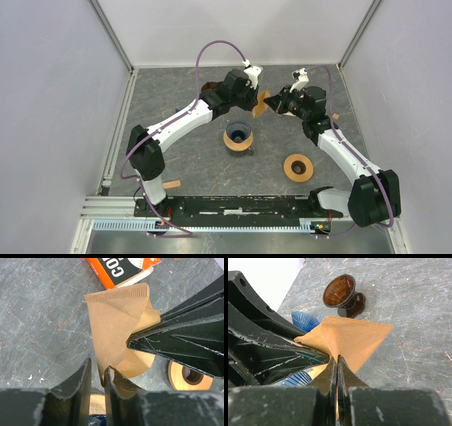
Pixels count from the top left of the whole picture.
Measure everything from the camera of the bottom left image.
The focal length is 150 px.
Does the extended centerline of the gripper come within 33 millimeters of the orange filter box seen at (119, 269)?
No.
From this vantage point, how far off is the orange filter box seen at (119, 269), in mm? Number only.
327
